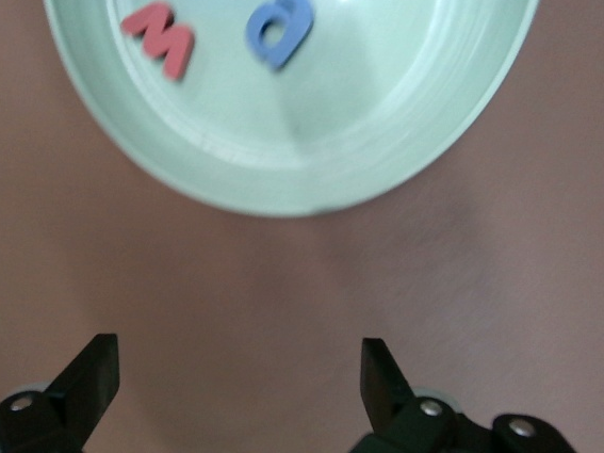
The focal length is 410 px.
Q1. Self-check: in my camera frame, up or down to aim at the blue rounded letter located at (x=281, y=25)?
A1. up

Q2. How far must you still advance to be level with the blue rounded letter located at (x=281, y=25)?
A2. approximately 3.0 cm

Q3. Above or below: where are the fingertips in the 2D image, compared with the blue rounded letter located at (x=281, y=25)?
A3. below

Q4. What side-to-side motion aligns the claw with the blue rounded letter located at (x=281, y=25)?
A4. 1.7 cm to the right

